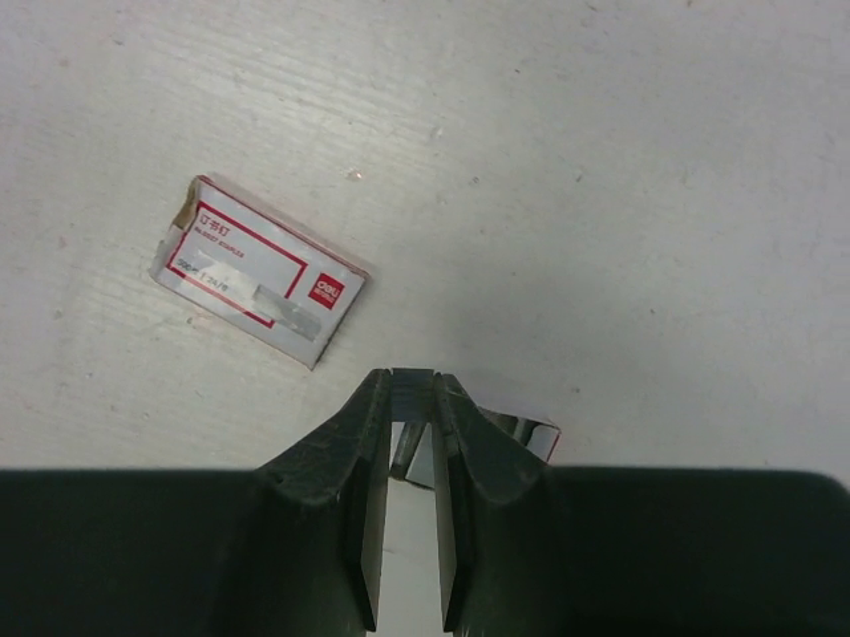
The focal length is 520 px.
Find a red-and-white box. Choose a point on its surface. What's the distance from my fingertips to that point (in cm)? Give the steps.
Where the fingertips would meet: pixel (411, 382), depth ≈ 14.9 cm
Red-and-white box: pixel (243, 262), depth ≈ 17.7 cm
Ahead = object depth − fingertip depth = 17.7 − 14.9 = 2.8 cm
Right of the fingertips ≈ -5.8 cm
Down from the fingertips ≈ -3.7 cm
Distance = √(ahead² + right² + down²) = √(2.8² + (-5.8)² + (-3.7)²) = 7.4 cm
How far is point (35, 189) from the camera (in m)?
0.183
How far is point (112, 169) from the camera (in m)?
0.182
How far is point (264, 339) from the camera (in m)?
0.182
